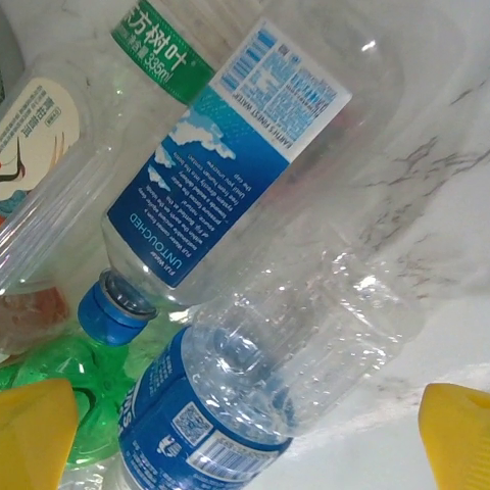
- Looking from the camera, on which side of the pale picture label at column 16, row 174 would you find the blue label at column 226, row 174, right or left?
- Right.
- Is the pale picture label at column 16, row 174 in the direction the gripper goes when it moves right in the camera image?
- No.
